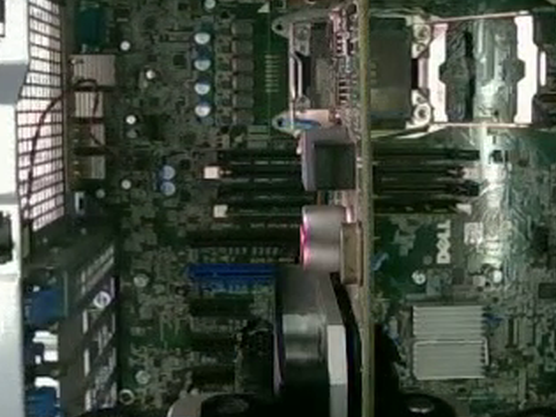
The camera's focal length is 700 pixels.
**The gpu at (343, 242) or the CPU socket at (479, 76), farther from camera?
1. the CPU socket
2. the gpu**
1

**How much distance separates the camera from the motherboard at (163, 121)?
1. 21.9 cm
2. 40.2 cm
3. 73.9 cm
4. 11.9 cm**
2

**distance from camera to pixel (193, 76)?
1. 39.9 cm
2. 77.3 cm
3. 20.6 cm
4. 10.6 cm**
1

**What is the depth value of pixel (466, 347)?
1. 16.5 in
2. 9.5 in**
1

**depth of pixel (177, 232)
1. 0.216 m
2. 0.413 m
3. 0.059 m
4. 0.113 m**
2

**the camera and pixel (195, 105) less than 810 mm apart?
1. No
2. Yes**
2

